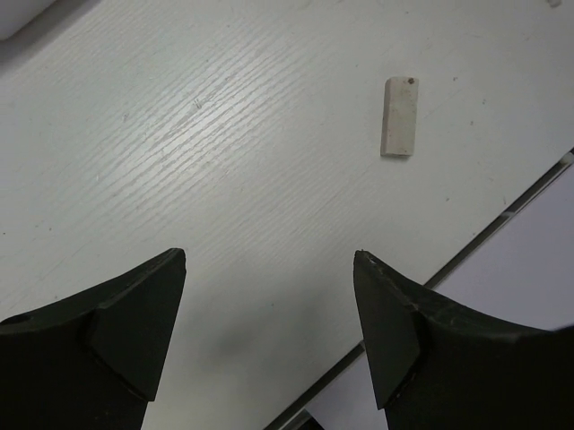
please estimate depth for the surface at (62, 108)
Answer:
~22.8 centimetres
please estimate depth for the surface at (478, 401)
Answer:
~5.9 centimetres
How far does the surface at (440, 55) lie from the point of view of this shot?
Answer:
~25.6 centimetres
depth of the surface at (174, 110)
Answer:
~23.6 centimetres
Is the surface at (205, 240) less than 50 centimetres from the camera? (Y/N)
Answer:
Y
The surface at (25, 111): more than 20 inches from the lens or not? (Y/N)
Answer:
N
